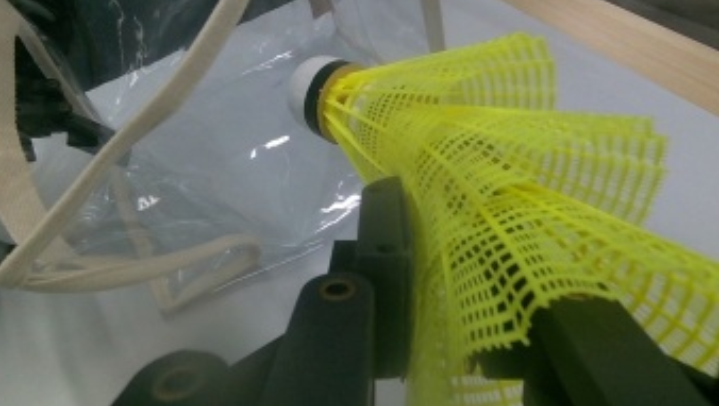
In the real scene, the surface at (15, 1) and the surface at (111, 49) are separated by 13.9cm, point to point.
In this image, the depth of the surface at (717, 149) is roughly 30.6cm.
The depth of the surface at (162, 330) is 29.3cm.
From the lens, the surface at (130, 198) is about 35.4cm away.
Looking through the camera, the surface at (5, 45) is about 26.1cm away.
